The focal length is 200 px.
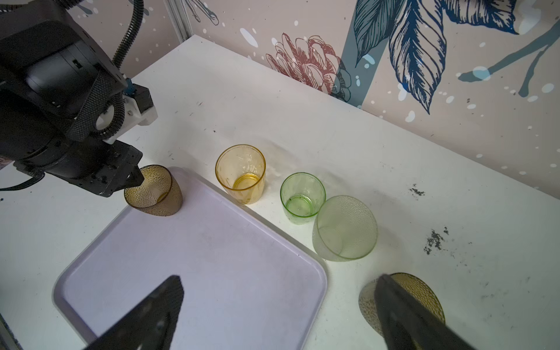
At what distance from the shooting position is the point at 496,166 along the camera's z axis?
1.413 ft

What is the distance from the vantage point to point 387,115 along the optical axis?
494mm

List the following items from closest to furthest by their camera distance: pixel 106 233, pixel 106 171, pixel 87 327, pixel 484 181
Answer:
pixel 106 171
pixel 87 327
pixel 106 233
pixel 484 181

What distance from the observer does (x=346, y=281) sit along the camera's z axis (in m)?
0.33

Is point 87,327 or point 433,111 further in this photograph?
point 433,111

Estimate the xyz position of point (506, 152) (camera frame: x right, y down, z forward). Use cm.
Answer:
(46.9, -3.6, 40.5)

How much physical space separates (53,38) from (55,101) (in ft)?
0.15

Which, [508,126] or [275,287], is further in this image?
[508,126]

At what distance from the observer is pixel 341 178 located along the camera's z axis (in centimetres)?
41.6

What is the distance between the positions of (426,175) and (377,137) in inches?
4.95

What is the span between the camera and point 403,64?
40.7cm

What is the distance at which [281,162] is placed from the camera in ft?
1.43

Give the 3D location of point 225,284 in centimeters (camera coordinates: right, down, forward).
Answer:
(-8.8, 17.4, 32.4)

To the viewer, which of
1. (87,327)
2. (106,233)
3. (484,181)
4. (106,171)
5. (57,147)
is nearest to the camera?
(57,147)

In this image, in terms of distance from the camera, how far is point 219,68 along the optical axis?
58.1 centimetres

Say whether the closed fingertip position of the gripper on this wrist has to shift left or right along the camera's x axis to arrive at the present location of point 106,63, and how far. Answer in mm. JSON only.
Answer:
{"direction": "left", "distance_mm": 155}

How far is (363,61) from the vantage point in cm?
44.5

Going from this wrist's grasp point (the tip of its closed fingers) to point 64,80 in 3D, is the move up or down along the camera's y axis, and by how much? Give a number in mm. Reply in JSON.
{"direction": "up", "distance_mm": 120}

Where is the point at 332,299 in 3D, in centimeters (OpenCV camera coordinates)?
(8.6, 19.2, 31.7)

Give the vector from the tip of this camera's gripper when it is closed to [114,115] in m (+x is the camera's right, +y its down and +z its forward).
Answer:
(-0.182, -0.109, 0.124)

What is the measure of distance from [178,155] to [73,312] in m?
0.29

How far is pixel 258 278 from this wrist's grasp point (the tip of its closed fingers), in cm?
26.3

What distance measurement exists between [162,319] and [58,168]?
8.92 inches

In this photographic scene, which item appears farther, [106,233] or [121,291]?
[106,233]

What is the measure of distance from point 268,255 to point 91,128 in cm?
28.6

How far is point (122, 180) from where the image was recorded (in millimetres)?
250

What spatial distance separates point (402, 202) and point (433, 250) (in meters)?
0.09
